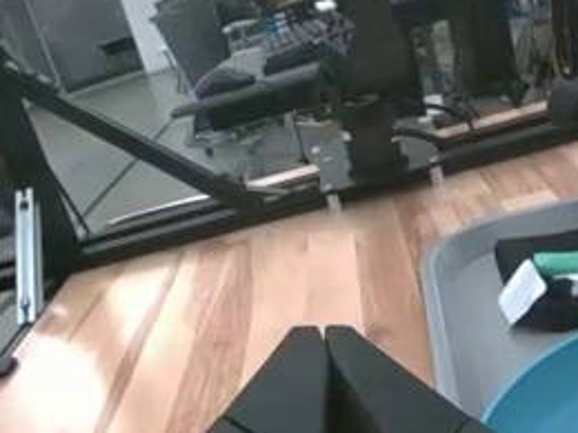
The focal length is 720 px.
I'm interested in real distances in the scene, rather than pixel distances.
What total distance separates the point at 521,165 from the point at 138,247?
0.415 m

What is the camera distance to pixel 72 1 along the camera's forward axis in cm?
484.0

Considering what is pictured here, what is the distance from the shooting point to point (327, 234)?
2.307 feet

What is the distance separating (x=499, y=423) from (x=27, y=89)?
2.014ft

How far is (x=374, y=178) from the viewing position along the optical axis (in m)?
0.743

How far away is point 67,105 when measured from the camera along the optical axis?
755 mm

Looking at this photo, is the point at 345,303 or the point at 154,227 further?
the point at 154,227

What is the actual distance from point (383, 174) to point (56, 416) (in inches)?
15.77

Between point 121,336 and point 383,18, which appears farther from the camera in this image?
point 383,18

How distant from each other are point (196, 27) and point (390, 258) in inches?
105.19

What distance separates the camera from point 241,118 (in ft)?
4.338

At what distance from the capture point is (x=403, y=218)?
68.5 centimetres

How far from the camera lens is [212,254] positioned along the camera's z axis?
0.744 m

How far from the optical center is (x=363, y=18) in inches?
26.52

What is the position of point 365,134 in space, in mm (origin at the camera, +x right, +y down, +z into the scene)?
(78, -84, 747)

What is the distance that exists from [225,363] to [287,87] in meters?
0.852

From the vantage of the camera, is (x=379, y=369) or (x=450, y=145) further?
(x=450, y=145)

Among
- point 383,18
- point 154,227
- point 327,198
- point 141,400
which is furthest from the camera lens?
point 154,227

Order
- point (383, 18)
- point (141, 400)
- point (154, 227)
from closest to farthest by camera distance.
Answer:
point (141, 400) → point (383, 18) → point (154, 227)

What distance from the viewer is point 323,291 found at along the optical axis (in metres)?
0.582

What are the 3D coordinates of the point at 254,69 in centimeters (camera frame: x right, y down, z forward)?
(-6.8, -28.3, 139.8)

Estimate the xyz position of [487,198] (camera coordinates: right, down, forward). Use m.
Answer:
(0.180, -0.016, 0.667)

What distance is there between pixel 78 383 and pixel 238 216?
29.4cm
